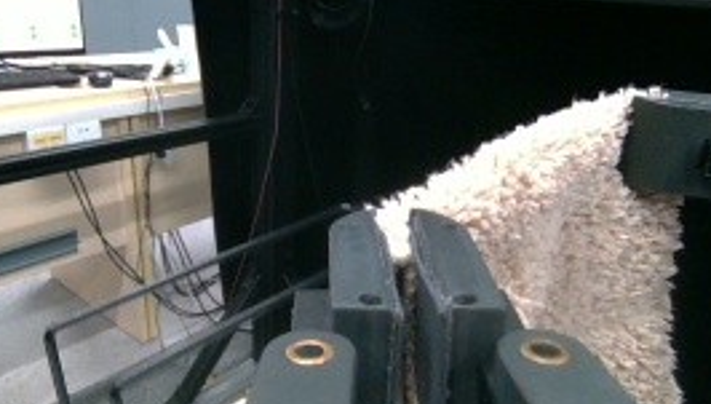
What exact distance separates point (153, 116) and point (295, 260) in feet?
1.70

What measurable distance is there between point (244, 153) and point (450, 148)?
1.565ft

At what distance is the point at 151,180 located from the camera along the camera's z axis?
1.53 metres

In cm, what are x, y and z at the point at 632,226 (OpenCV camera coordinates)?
(8.1, 0.7, 17.3)

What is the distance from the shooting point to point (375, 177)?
57.45 inches

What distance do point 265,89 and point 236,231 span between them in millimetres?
365

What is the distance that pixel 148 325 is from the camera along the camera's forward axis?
1.63 m

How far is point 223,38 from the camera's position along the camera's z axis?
1.25 m

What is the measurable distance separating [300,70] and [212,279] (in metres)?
0.87

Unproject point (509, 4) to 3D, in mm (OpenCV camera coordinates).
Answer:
(289, -373, 1123)

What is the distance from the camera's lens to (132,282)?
1.57 m

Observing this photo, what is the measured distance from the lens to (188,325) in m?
1.72

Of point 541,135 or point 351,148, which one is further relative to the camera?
point 351,148

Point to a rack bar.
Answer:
(151,287)

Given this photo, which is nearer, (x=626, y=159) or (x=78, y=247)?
(x=626, y=159)

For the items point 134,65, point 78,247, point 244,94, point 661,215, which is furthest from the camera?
point 134,65

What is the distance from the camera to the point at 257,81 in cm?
130.6

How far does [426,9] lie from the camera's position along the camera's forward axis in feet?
4.07
